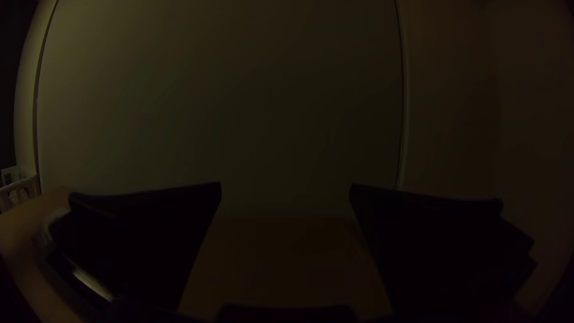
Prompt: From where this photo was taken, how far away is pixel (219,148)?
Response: ~23.5 inches

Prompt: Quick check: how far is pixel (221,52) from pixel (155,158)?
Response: ~15.9 inches

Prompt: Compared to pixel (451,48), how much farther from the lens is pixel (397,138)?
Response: ~9.0 inches

